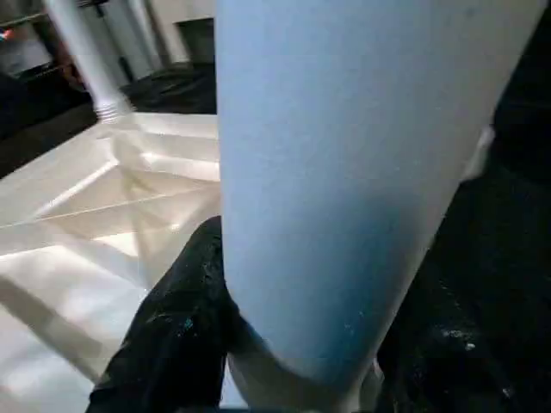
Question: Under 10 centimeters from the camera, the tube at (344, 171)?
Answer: yep

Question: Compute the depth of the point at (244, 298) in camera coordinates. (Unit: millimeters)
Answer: approximately 70 millimeters

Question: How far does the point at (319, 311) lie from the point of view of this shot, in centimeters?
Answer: approximately 6.3 centimeters

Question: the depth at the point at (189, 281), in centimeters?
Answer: approximately 7.4 centimeters

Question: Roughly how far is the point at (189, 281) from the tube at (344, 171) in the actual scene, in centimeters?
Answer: approximately 4.3 centimeters

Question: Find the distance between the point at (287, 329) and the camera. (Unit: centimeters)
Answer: approximately 6.8 centimeters

